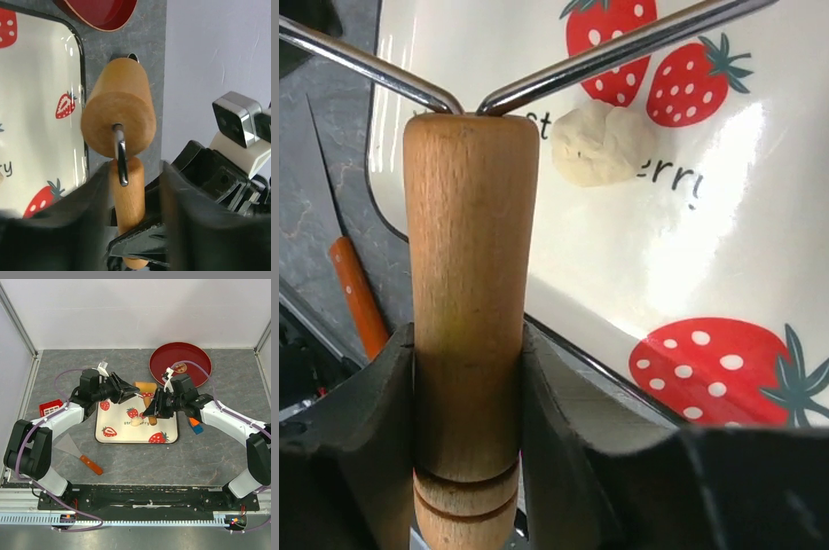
Quick one: depth of the spot at pixel (x=772, y=251)? -> roughly 21.8 cm
I'd like the distance from the camera to the tray at (x=602, y=142). -> roughly 21.9 cm
What's the camera's distance to the spot at pixel (x=660, y=405)? -> roughly 25.4 cm
the depth at the spot at pixel (x=543, y=371)? -> roughly 10.5 cm
closest to cam between the spot at pixel (x=594, y=509) and the spot at pixel (x=501, y=205)? -> the spot at pixel (x=594, y=509)
So how far away from us is the spot at pixel (x=473, y=385) in this picture? -> roughly 11.2 cm
How much is the distance from the spot at pixel (x=473, y=385) to the tray at (x=602, y=142)? -> roughly 14.0 cm
